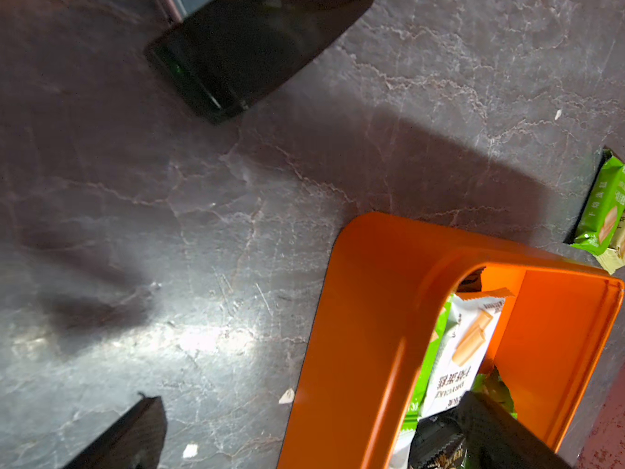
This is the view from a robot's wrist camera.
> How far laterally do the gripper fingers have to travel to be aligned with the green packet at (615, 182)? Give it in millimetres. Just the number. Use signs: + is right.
244
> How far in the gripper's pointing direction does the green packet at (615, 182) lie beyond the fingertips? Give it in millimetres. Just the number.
181
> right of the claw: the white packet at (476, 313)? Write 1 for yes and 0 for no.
1
